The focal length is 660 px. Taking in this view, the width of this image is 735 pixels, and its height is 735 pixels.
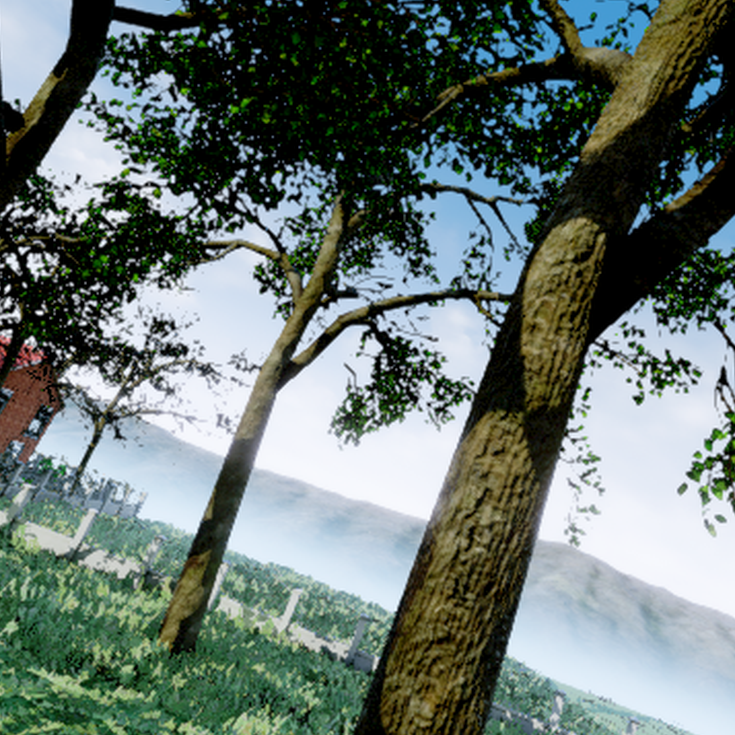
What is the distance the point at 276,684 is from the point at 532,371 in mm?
20854

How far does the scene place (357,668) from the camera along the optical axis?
29.8 m

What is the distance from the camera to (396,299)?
24750 mm

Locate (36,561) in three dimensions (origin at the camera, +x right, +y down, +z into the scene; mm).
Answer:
(-12927, 7525, 29959)

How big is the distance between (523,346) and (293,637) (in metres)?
28.3

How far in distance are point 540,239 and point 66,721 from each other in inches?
580

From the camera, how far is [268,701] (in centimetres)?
2043

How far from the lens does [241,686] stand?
68.4 ft

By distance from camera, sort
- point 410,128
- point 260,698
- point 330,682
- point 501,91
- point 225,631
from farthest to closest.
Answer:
1. point 225,631
2. point 330,682
3. point 260,698
4. point 410,128
5. point 501,91

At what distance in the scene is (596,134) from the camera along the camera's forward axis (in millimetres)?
5098

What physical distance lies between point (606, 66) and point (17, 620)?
68.0 feet

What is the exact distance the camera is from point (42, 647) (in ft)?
61.4

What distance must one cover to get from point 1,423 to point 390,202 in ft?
164

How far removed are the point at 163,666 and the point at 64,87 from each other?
621 inches

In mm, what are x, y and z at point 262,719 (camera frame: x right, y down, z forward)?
(-2477, 9042, 18952)

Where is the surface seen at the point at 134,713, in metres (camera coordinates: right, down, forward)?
(-5.00, 7.66, 16.82)

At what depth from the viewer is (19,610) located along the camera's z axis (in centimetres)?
2093

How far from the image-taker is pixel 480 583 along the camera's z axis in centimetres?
446

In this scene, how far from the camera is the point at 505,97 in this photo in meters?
9.37

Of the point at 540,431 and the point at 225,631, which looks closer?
the point at 540,431

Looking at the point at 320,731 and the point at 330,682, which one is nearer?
the point at 320,731

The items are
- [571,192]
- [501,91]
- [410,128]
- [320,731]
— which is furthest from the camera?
[320,731]

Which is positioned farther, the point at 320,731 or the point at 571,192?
the point at 320,731
